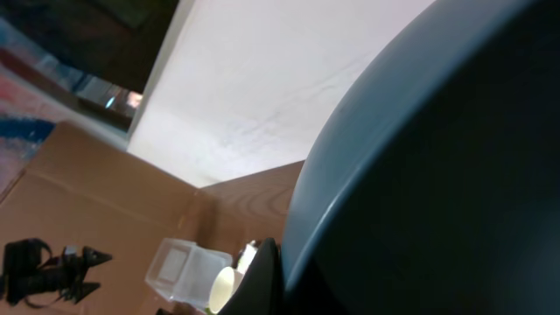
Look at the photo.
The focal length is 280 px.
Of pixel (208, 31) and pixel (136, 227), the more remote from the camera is pixel (136, 227).
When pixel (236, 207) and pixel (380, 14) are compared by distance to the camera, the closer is pixel (380, 14).
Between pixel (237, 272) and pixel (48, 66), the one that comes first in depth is pixel (237, 272).
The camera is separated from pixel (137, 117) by 88 cm.
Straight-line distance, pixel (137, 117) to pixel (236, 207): 42 cm.
